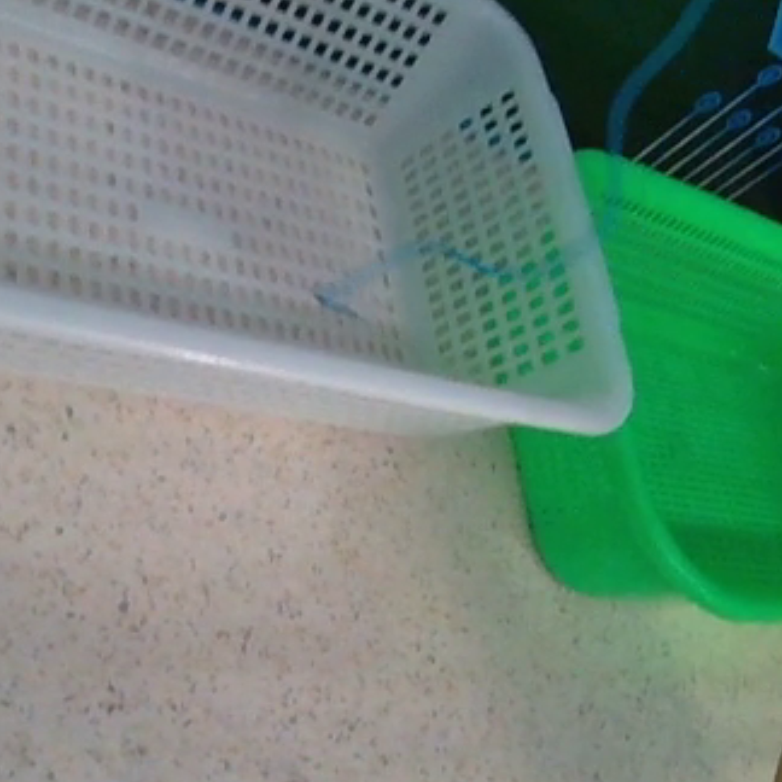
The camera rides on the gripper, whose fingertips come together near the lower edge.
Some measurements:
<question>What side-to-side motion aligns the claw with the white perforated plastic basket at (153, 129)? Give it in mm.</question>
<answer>Best guess: 80mm left.</answer>
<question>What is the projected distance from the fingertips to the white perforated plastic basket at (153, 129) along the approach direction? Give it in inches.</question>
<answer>About 16.5in, forward only.</answer>
